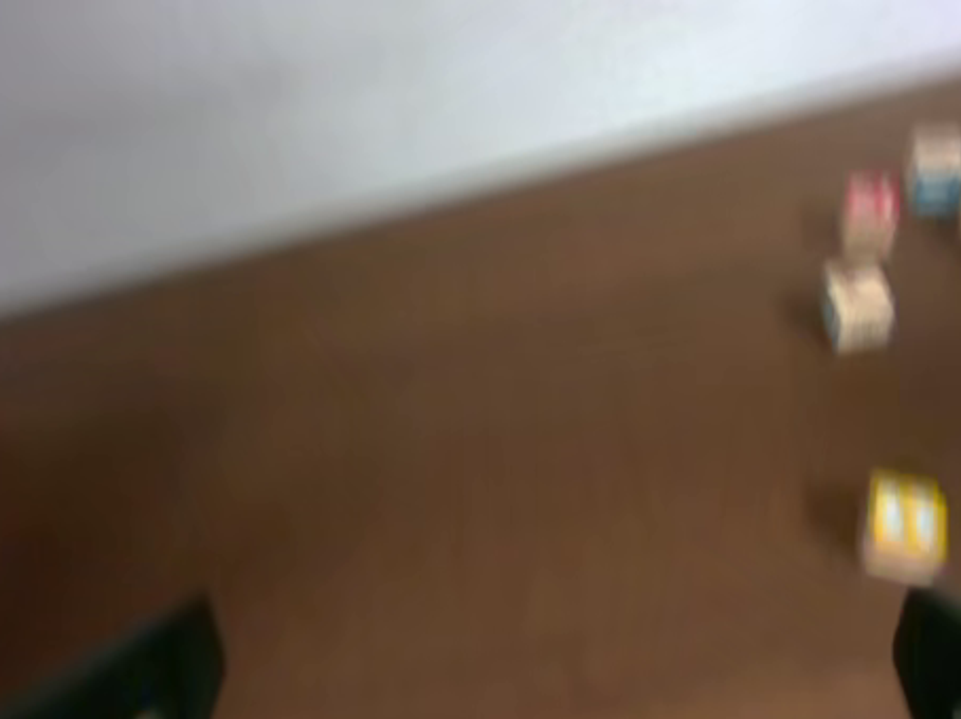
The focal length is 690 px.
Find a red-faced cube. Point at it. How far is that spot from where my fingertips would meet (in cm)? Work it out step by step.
Where the fingertips would meet: at (557, 625), depth ≈ 9.5 cm
Red-faced cube: at (873, 197), depth ≈ 44.8 cm
Forward = object depth - fingertip depth = 44.8 - 9.5 = 35.3 cm
Right of the fingertips ≈ 20.4 cm
Down from the fingertips ≈ -15.5 cm
Straight-line distance = √(forward² + right² + down²) = √(35.3² + 20.4² + (-15.5)²) = 43.6 cm
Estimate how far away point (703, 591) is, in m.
0.351
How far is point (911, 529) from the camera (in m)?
0.321
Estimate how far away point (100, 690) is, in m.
0.071
